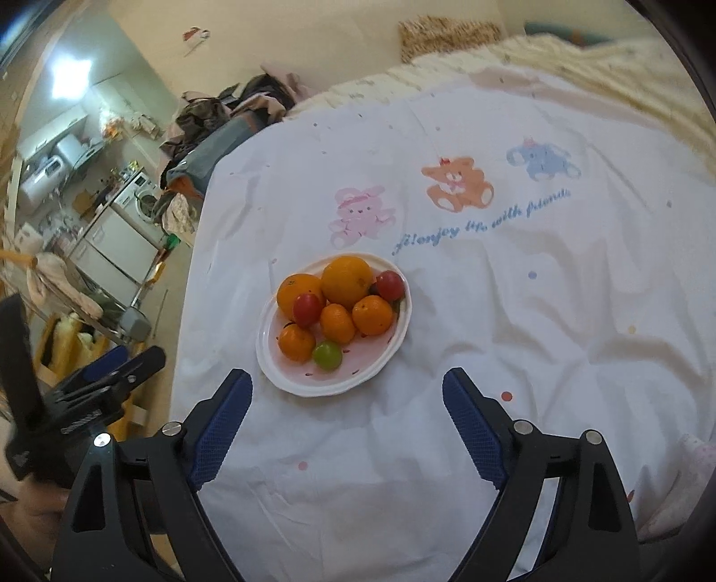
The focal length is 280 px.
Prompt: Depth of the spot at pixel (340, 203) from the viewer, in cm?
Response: 46.7 cm

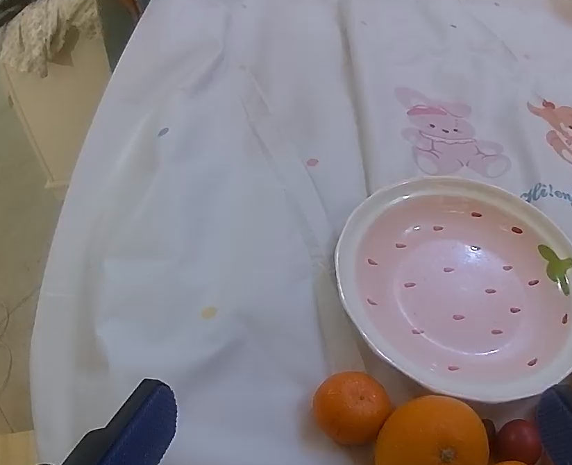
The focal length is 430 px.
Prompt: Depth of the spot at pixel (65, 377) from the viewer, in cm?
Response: 26.0 cm

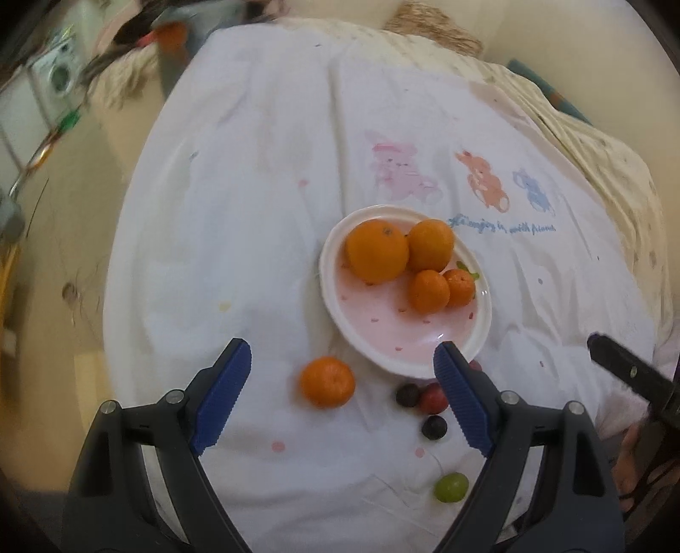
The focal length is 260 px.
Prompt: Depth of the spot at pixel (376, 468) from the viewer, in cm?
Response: 17.4 cm

